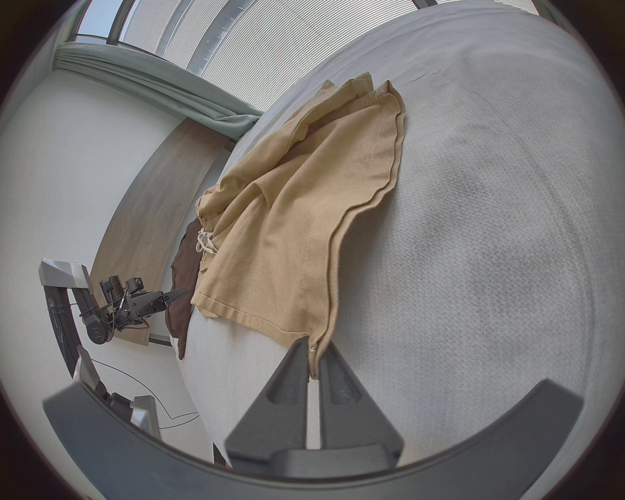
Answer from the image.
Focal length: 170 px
### the camera and point <374, 330> less than 40 millimeters apart? (yes/no)
No.

### If I'm looking through this camera, how far away is point <452, 167>?
Point <452, 167> sits about 70 millimeters away.

### What's the front-to-back distance from point <351, 179> to point <181, 218>, relative to the camera?
By about 709 millimeters.

### Nearer to camera: point <383, 395>, or point <199, 186>?
The nearer one is point <383, 395>.

### distance camera point <295, 159>
Looks like 167 millimeters.

### Point <199, 186> and point <295, 159>: distance?
Looks like 1086 millimeters.

